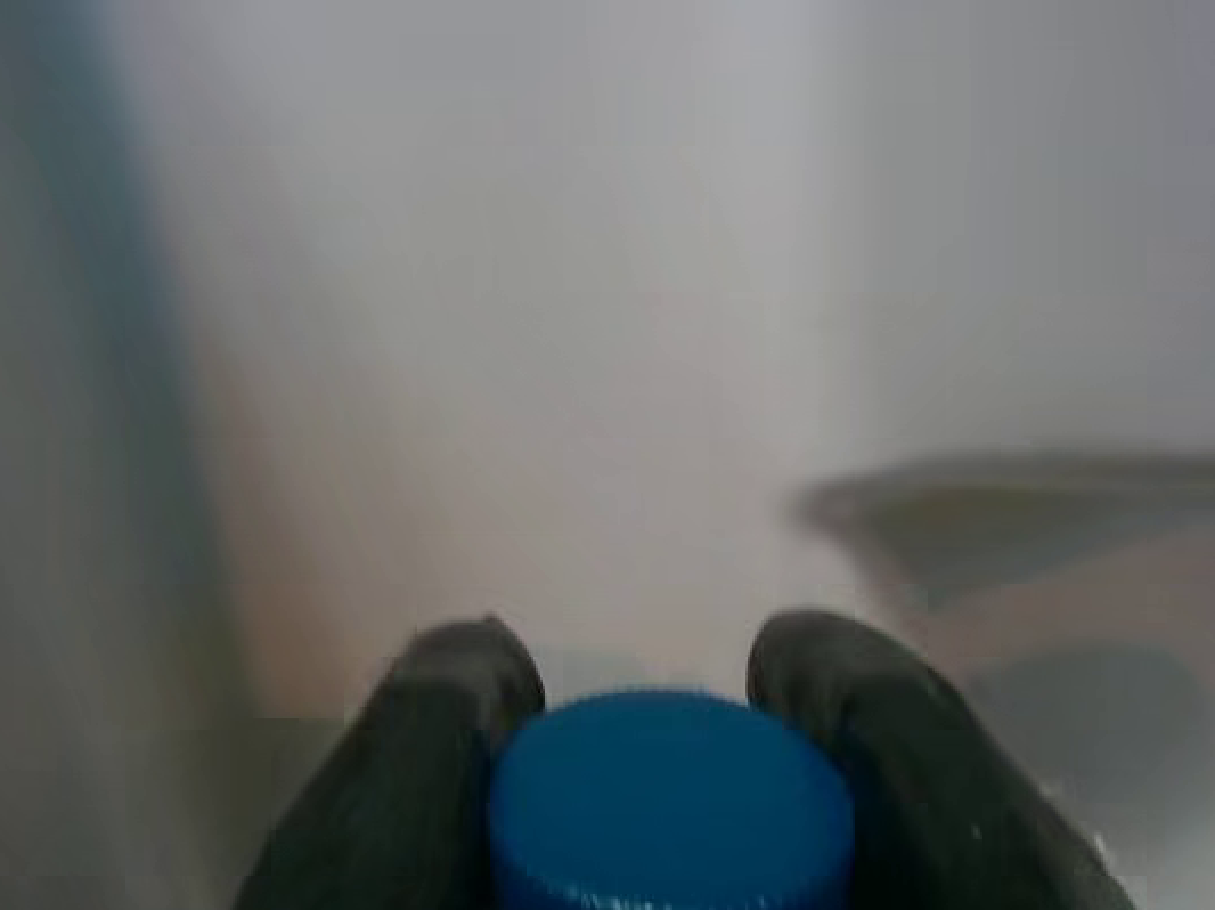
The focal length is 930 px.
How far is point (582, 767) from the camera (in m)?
0.07
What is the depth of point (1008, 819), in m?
0.06
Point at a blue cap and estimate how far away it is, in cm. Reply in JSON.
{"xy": [671, 831], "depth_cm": 6.6}
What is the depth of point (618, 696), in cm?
7.9
